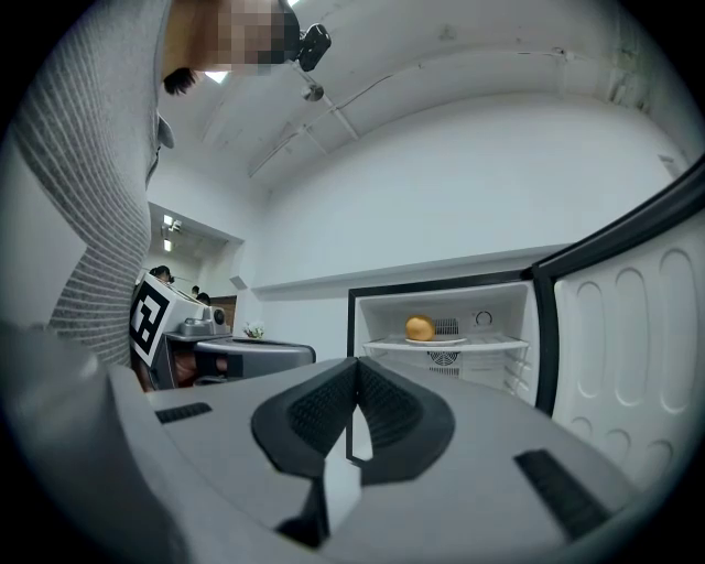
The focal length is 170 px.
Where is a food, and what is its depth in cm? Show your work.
Position in the image: (419, 327)
Edge pixels: (405, 328), (434, 328)
Apparent span = 434 - 405 = 29 px
Physical span ≈ 6.4 cm
Distance from the camera = focal length · physical span / apparent span = 170 · 6.4 / 29 = 37.5 cm
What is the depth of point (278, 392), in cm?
6.1
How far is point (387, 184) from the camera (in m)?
1.240
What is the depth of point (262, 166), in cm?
203.6
